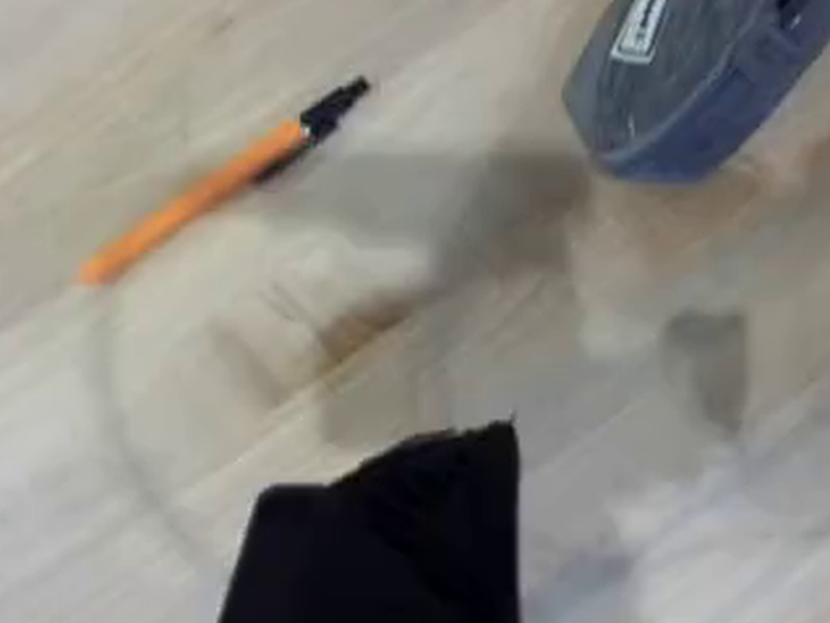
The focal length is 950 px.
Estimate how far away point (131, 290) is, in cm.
40.8
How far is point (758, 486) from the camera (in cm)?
45.9
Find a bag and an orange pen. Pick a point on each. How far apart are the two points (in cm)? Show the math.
Bag: at (724, 16), depth: about 35.4 cm
Orange pen: at (204, 194), depth: about 40.6 cm
Offset across the image: about 21.8 cm
Depth offset = 40.6 - 35.4 = 5.2 cm
Total distance = sqrt(offset across the image^2 + depth offset^2) = sqrt(21.8^2 + 5.2^2) = 22.4 cm
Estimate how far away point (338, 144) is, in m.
0.415
